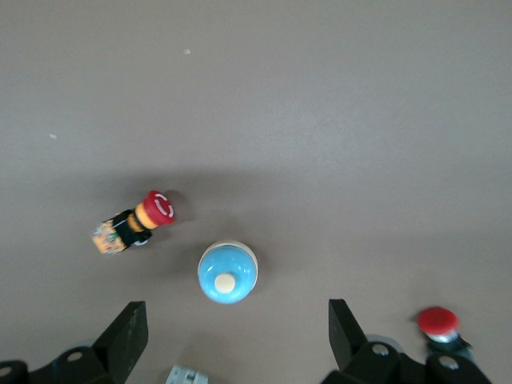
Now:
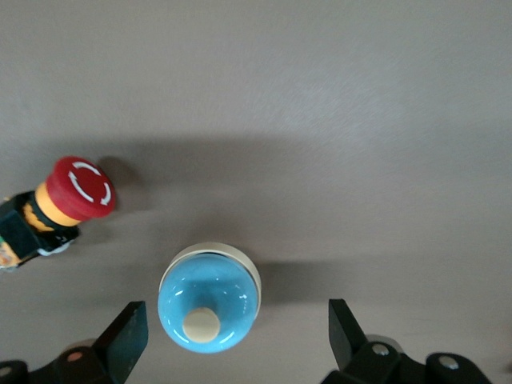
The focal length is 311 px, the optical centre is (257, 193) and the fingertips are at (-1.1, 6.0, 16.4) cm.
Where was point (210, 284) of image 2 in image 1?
[228, 263]
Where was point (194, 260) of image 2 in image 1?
[219, 249]
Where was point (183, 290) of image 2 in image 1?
[213, 265]
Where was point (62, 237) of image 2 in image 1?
[145, 235]
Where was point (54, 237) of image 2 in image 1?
[142, 235]
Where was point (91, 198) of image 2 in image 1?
[165, 213]
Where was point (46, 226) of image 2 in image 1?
[140, 229]
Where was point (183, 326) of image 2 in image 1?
[214, 282]
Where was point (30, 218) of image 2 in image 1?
[131, 224]
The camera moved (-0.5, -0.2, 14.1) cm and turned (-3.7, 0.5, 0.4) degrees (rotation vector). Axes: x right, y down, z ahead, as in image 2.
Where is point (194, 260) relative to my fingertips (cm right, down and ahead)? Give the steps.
In image 1: (219, 249)
Lens distortion: small
Without the rotation = (219, 249) rotated by (3.7, -0.5, -0.4) degrees = (217, 229)
Disparity in y = 229 - 260 = -31 px
Pixels from centre = 229 - 193 = 36 px
Depth = (focal length × move down - pixels from centre × move ahead) / disparity = (311 × (-0.2) - 36 × 14.1) / (-31) = (-62.2 - 507.6) / (-31) = -569.8 / (-31) = 18.4 cm
Right of the camera = (x - centre x) × depth / focal length = (194 - 257) × 18.4 / 311 = -3.7 cm
Down from the camera = (y - centre y) × depth / focal length = (260 - 193) × 18.4 / 311 = 4.0 cm
Offset = (right, down, depth) - fingertips = (-3.7, 4.0, 18.4) - (-1.1, 6.0, 16.4) = (-2.6, -2.0, 2.0) cm
Between the fingers? no
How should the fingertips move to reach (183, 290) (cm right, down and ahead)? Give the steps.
In image 1: (213, 265)
Lens distortion: small
Without the rotation = (213, 265) rotated by (3.7, -0.5, -0.4) degrees = (211, 245)
Disparity in y = 245 - 290 = -45 px
Pixels from centre = 245 - 193 = 52 px
Depth = (focal length × move down - pixels from centre × move ahead) / disparity = (311 × (-0.2) - 52 × 14.1) / (-45) = (-62.2 - 733.2) / (-45) = -795.4 / (-45) = 17.7 cm
Right of the camera = (x - centre x) × depth / focal length = (183 - 257) × 17.7 / 311 = -4.2 cm
Down from the camera = (y - centre y) × depth / focal length = (290 - 193) × 17.7 / 311 = 5.5 cm
Offset = (right, down, depth) - fingertips = (-4.2, 5.5, 17.7) - (-1.1, 6.0, 16.4) = (-3.1, -0.5, 1.3) cm
Between the fingers? maybe
